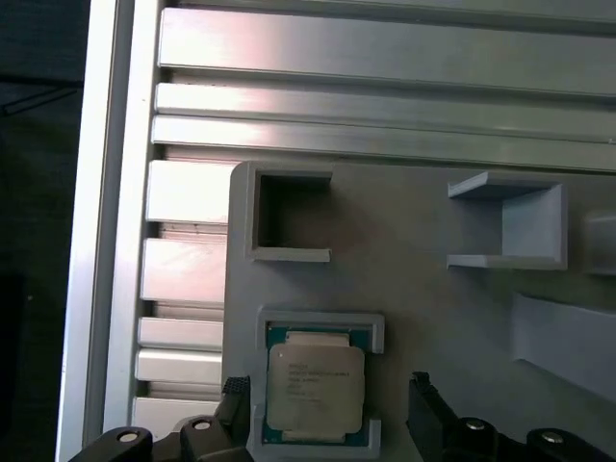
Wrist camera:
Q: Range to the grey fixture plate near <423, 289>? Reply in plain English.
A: The grey fixture plate near <423, 289> is at a depth of 0.186 m.
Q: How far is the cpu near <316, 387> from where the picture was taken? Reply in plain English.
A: Measured from the camera, the cpu near <316, 387> is 0.168 m away.
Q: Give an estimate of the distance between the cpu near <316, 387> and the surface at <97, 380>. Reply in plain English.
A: The direct distance between the cpu near <316, 387> and the surface at <97, 380> works out to 0.113 m.
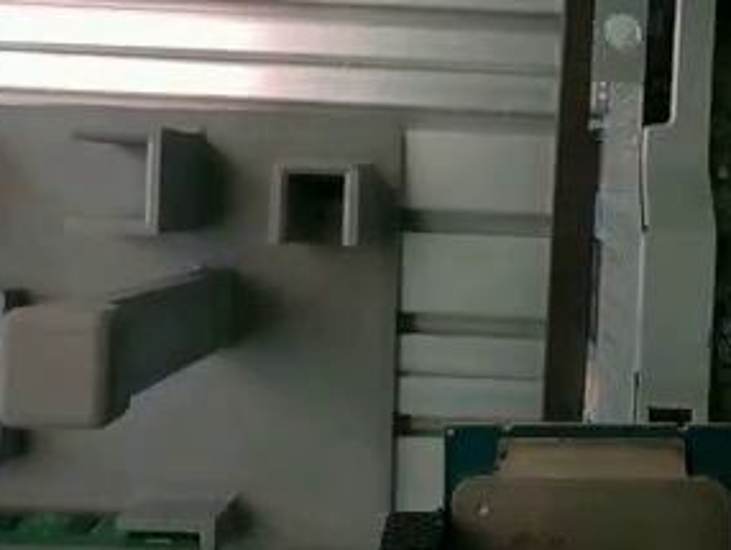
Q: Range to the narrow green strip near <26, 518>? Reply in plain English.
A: The narrow green strip near <26, 518> is at a depth of 0.412 m.
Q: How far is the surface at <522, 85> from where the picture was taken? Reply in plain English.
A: Measured from the camera, the surface at <522, 85> is 0.390 m away.
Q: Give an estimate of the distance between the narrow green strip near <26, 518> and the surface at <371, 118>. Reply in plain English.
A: The direct distance between the narrow green strip near <26, 518> and the surface at <371, 118> works out to 0.196 m.
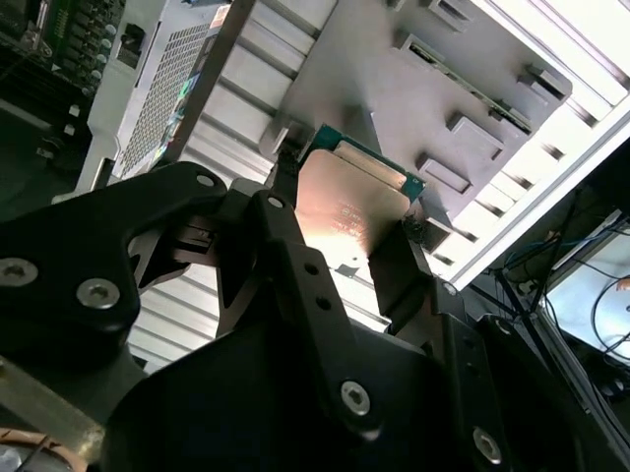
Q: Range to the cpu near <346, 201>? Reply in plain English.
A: The cpu near <346, 201> is at a depth of 0.143 m.
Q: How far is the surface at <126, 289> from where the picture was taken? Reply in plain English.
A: Measured from the camera, the surface at <126, 289> is 0.067 m away.
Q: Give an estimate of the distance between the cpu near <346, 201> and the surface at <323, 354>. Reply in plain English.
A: The direct distance between the cpu near <346, 201> and the surface at <323, 354> works out to 0.083 m.
